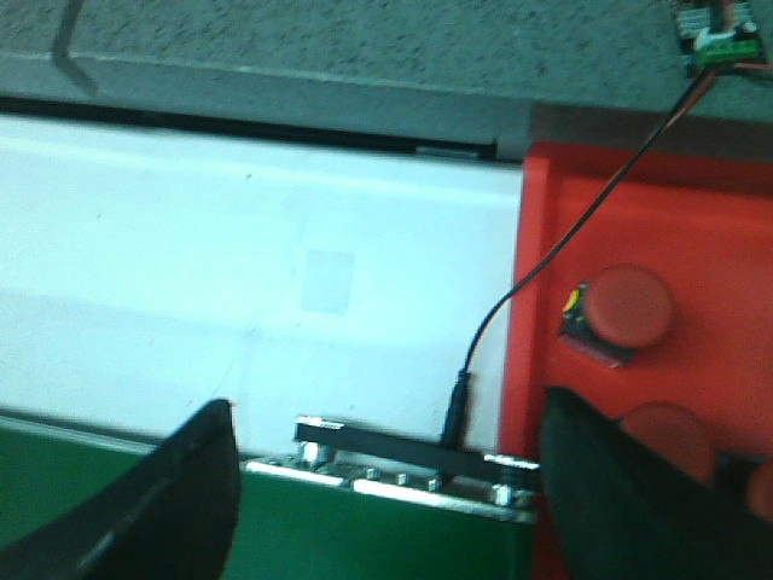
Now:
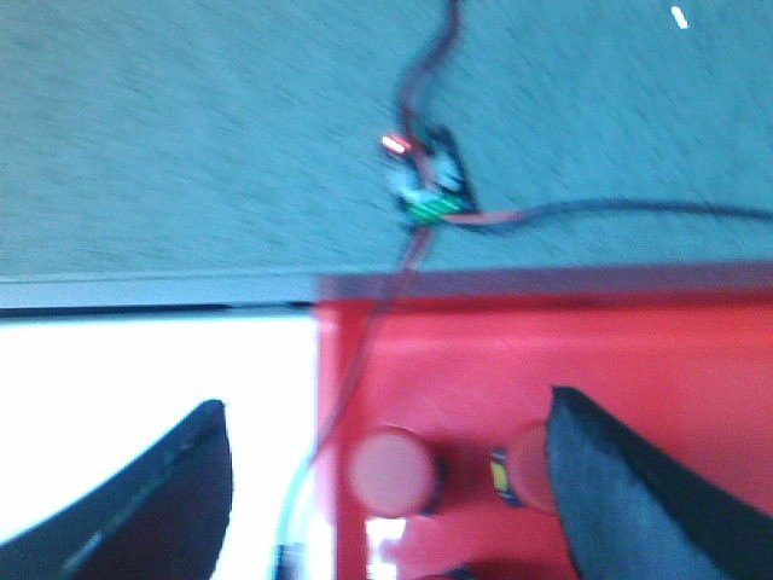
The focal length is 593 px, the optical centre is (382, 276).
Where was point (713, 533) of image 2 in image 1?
on the gripper
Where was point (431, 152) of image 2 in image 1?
out of view
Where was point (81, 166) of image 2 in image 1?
out of view
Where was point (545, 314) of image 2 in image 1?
[752, 200]
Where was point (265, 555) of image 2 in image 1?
[442, 380]
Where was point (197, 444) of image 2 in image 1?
on the gripper
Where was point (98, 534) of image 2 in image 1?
on the gripper
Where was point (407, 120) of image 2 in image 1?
out of view
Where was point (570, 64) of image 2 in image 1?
out of view
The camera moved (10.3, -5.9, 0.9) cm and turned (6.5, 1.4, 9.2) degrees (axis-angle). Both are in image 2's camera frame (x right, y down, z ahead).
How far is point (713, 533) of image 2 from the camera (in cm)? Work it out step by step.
Same point in image 1: it moves with the camera, so can't triangulate
Estimated depth ~ 6.7 cm
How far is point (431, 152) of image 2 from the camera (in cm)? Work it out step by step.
Same point in image 1: out of view, so can't triangulate
Estimated depth ~ 27.0 cm
